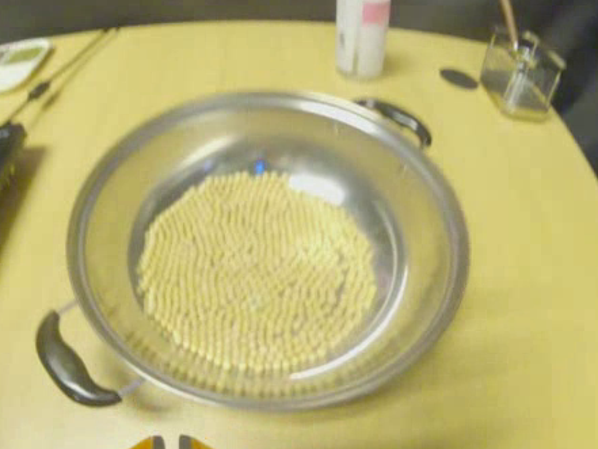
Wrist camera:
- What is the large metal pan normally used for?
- It is normally used for cooking food.
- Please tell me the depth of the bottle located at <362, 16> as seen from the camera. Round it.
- 45 cm.
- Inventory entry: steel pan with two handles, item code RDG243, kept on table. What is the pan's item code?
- The pan's item code is RDG243.
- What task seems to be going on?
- Possibly handling or moving a metal pan
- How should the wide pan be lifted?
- By both side handles, kept level
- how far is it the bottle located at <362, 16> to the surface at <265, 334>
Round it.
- 40 cm.
